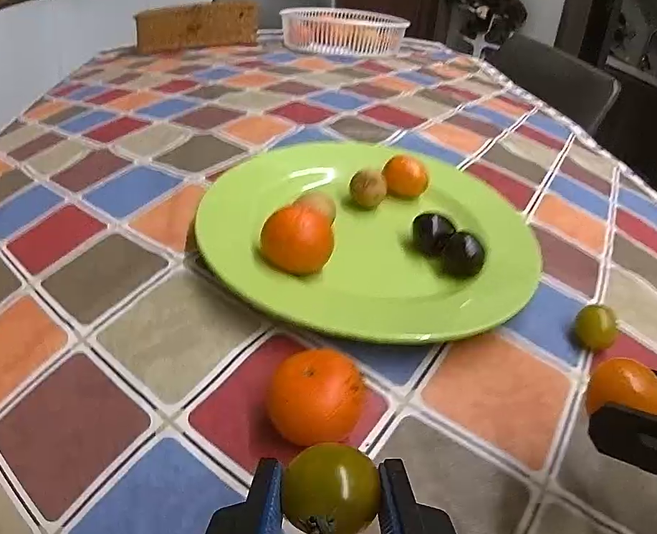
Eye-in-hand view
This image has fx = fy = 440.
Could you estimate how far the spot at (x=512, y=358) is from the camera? approx. 21.8cm
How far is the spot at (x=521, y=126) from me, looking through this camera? approx. 55.3cm
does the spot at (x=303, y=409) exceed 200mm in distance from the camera no
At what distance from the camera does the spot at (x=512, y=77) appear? approx. 79.2cm
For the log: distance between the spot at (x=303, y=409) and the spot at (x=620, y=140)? approx. 243.9cm
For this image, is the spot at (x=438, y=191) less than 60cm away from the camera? yes
